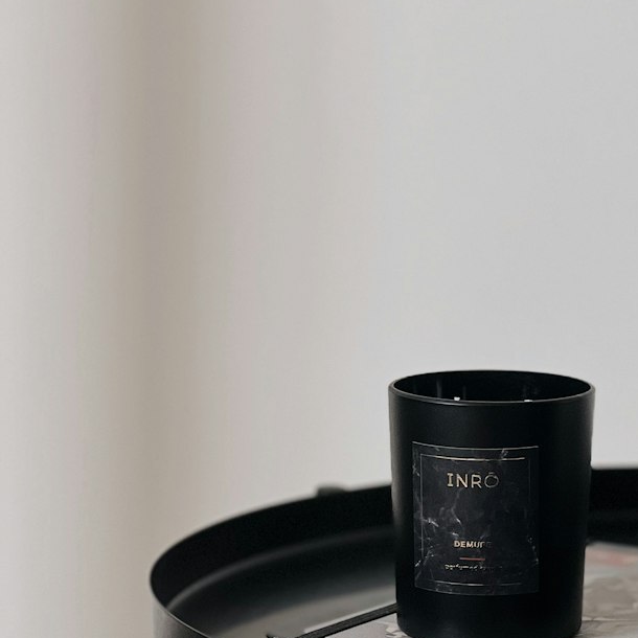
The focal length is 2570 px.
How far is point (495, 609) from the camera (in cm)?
94.5
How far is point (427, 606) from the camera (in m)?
0.95
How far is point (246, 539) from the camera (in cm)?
114.0
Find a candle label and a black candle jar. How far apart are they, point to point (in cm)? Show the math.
Candle label: pixel (476, 519), depth ≈ 94.2 cm
Black candle jar: pixel (492, 506), depth ≈ 94.2 cm
Offset across the image ≈ 0.7 cm
Depth offset = 94.2 - 94.2 = 0.0 cm
Distance = sqrt(offset across the image^2 + depth offset^2) = sqrt(0.7^2 + 0.0^2) = 0.7 cm
